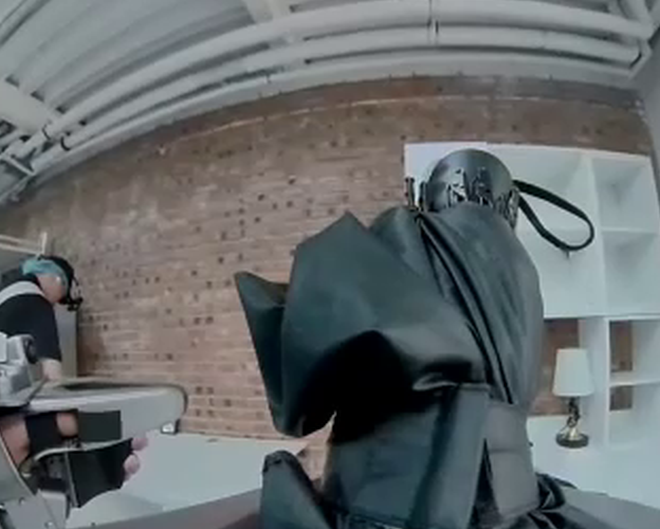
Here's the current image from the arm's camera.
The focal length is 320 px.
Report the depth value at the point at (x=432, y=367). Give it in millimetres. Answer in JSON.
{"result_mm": 71}

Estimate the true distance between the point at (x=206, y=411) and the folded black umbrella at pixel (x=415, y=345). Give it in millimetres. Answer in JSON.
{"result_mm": 1784}

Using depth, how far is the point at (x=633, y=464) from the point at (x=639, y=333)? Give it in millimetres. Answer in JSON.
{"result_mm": 564}

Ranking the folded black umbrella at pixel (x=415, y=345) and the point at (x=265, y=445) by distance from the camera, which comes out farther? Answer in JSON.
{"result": "point at (x=265, y=445)"}

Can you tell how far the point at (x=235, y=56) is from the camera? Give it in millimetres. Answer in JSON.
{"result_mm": 1569}

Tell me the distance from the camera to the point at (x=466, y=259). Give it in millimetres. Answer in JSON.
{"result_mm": 90}

